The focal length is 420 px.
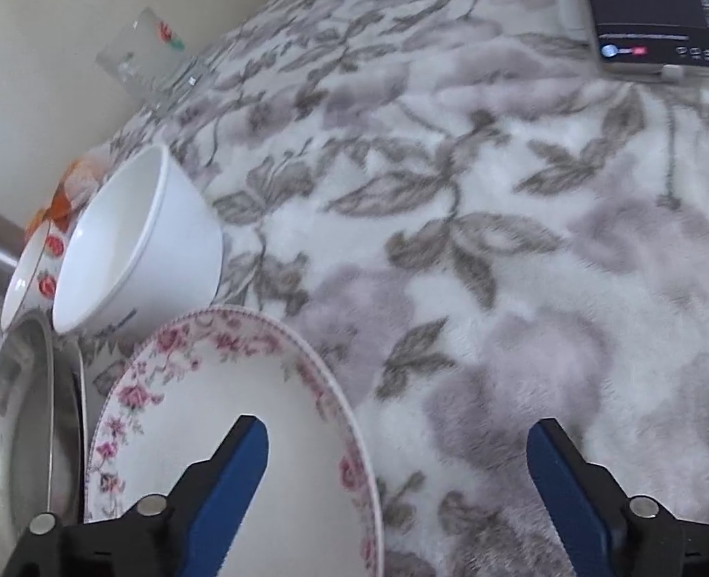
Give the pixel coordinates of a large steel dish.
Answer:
(24,441)

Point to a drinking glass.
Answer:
[149,55]

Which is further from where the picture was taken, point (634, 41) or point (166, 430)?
point (166, 430)

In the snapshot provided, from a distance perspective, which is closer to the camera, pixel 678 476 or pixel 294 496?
pixel 678 476

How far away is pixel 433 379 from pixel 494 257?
0.051 metres

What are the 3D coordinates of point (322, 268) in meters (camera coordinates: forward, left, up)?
(0.187, 0.014, 0.009)

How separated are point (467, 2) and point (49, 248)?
377mm

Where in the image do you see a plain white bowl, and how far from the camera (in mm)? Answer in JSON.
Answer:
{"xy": [136, 251], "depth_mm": 163}

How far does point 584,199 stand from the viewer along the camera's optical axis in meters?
0.140

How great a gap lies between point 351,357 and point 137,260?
10.3 centimetres

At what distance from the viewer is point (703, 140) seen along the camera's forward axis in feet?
0.398

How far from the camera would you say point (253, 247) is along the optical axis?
218 mm

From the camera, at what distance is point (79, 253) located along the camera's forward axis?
229 millimetres

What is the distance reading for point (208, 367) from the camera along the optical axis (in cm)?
18.7

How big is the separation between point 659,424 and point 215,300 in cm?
21.1

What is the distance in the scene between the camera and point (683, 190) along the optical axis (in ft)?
0.395

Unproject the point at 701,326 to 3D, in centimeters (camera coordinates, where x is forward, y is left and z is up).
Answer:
(10.1, -11.3, -1.1)

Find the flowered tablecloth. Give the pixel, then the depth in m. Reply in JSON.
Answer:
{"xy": [590, 272], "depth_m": 0.128}

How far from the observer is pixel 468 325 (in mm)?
143

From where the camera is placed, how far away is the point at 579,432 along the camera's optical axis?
4.32 inches

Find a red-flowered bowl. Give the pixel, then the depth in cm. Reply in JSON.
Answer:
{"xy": [38, 272], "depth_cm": 26.9}

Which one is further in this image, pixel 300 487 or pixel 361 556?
pixel 300 487
